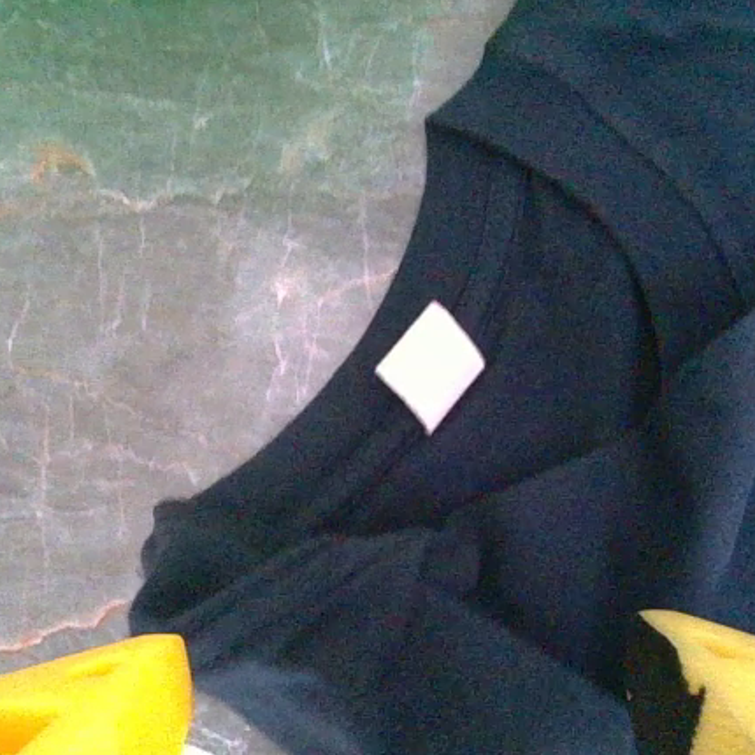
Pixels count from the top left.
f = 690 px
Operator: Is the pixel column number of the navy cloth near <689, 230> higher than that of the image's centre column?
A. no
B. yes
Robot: B
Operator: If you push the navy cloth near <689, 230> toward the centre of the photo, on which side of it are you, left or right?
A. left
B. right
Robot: B
